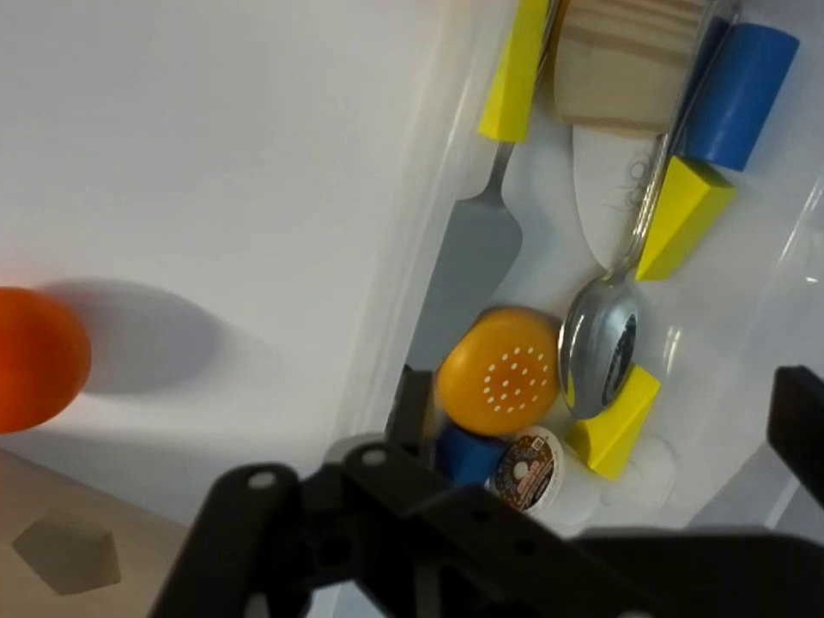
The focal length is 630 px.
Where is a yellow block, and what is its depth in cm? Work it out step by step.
Pixel: (617, 421)
Opposite edges: (583, 463), (658, 390)
Span in the image = √((658 − 583)² + (463 − 390)²) = 105 px
True span ≈ 6.2 cm
Depth = focal length × true span ÷ span in the image = 630 × 6.2 ÷ 105 = 37.2 cm
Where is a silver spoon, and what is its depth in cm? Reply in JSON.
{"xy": [600, 343], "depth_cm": 34.4}
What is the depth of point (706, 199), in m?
0.317
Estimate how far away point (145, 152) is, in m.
0.245
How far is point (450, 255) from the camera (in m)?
0.310
